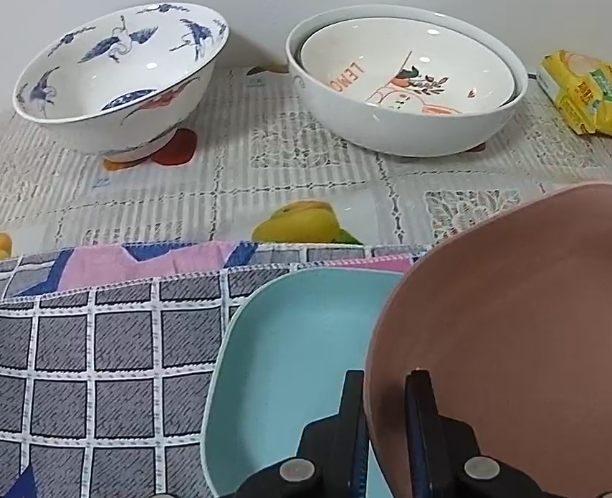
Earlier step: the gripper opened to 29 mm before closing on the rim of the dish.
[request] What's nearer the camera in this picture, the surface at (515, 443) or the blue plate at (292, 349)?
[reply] The surface at (515, 443).
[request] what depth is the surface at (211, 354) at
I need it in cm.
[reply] 23.4 centimetres.
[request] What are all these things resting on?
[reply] A table with a fruit-patterned tablecloth
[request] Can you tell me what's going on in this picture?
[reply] A black gripper holds a pinkish-brown dish over a turquoise one, with decorated bowls and a yellow packet further back on a covered table.
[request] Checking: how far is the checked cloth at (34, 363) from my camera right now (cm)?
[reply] 22.4 centimetres.
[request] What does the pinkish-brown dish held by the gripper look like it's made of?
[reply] It looks like it's made of smooth plastic.
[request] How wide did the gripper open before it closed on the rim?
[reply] It opened to 29 mm.
